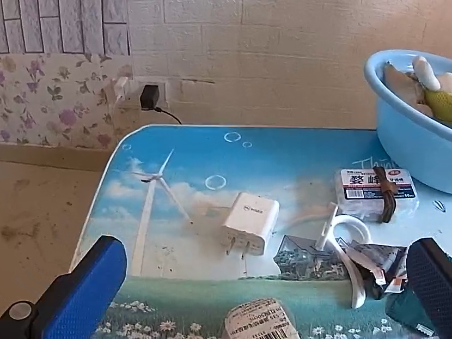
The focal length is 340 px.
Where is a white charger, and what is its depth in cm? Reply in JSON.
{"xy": [252, 217], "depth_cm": 26.9}
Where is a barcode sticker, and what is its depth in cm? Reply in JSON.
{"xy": [261, 330], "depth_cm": 18.0}
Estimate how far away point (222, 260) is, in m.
0.26
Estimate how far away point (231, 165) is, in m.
0.36
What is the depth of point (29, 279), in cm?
71.5
